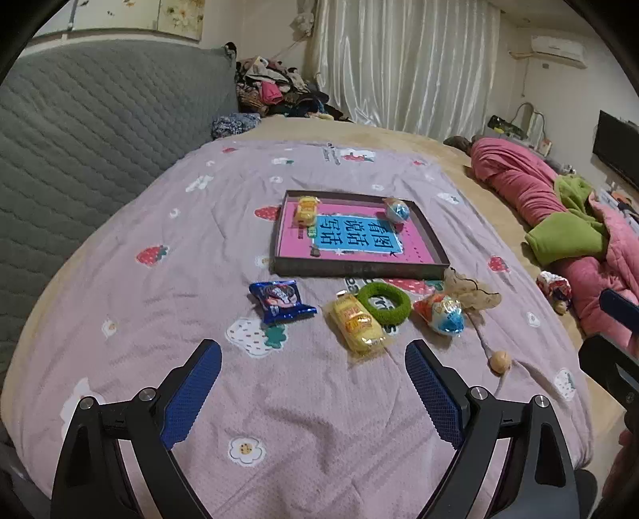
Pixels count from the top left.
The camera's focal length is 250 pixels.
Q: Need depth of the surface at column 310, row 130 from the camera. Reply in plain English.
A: The depth at the surface at column 310, row 130 is 46.2 inches.
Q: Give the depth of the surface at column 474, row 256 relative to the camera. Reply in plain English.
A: The camera is separated from the surface at column 474, row 256 by 17.9 inches.
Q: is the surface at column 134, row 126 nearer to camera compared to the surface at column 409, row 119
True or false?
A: True.
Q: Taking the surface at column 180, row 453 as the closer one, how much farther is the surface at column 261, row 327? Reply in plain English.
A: Along the optical axis, the surface at column 261, row 327 is offset behind the surface at column 180, row 453 by 5.3 inches.
